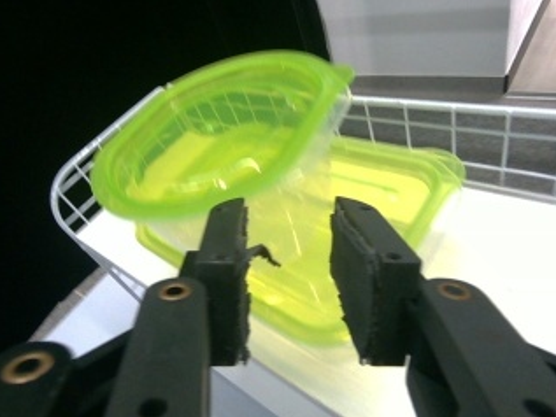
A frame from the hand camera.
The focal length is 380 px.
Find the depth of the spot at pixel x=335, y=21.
Approximately 175.1 cm.
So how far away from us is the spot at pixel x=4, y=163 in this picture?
98.2 cm from the camera.
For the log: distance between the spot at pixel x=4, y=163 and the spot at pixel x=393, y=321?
The distance is about 118.9 cm.
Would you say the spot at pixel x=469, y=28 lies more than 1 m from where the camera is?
Yes.
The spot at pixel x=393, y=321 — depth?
The depth is 7.8 cm.
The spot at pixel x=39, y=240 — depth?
Its depth is about 110.3 cm.
